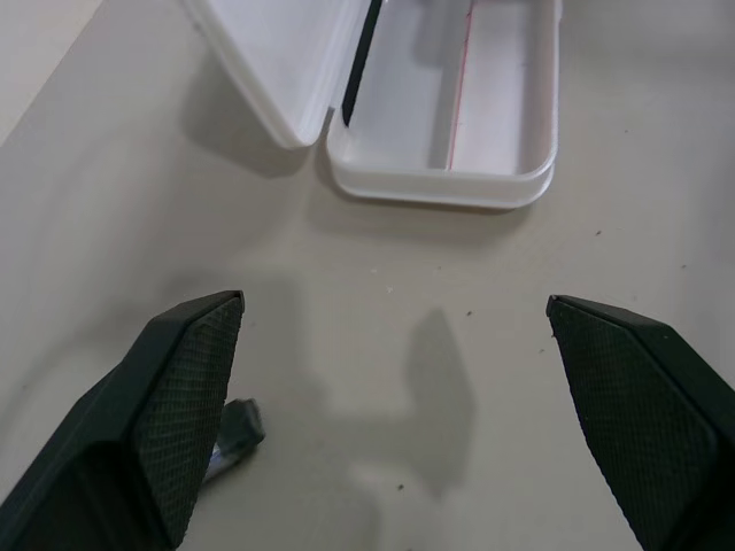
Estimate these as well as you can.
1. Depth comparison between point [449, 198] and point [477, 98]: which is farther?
Point [477, 98].
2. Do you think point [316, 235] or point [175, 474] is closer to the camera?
Point [175, 474].
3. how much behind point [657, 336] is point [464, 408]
Approximately 3.3 inches.
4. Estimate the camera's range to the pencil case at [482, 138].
Approximately 8.3 inches.
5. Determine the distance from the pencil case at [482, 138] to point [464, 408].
Approximately 4.9 inches.
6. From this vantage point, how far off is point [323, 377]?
Approximately 6.8 inches.
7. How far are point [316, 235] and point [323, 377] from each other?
Approximately 2.6 inches.
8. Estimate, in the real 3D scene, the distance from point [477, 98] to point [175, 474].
Approximately 8.4 inches.
